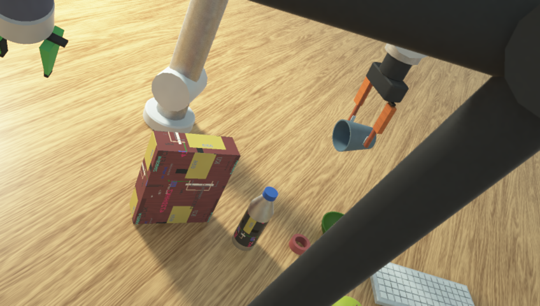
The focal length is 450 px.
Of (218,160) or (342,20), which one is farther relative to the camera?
(218,160)

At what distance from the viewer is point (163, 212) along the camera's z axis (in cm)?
93.0

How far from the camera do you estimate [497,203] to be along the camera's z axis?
1.646 meters

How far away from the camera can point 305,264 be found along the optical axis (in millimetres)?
373

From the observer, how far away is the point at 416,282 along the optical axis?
43.81 inches

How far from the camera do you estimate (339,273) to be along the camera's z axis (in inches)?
13.67

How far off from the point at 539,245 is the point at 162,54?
143.8 centimetres

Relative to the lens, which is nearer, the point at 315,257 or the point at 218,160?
the point at 315,257

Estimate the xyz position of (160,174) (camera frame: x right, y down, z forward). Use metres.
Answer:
(-0.208, 0.041, 0.848)

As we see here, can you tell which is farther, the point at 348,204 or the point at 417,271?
the point at 348,204

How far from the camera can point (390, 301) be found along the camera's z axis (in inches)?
40.65

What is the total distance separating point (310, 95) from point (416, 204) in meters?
1.423

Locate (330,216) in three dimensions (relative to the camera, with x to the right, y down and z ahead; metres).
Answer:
(0.156, 0.164, 1.157)

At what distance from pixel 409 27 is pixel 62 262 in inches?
29.71

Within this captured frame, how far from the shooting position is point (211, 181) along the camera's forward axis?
91.3cm

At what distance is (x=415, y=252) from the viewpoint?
48.36 inches

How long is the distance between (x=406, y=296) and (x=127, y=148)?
29.83 inches
